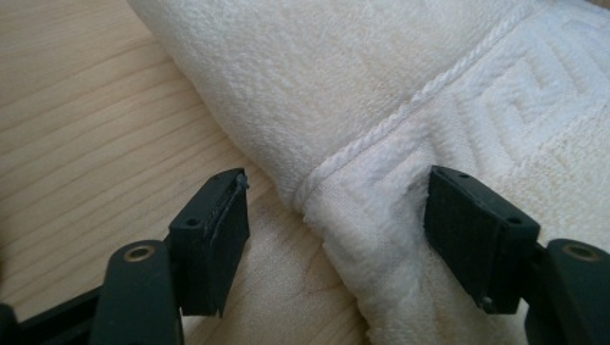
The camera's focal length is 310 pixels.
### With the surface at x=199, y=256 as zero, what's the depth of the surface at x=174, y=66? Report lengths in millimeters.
76

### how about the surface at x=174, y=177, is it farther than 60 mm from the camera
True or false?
True.

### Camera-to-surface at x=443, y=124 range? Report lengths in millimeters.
105

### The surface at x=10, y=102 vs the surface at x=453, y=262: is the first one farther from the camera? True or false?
True.

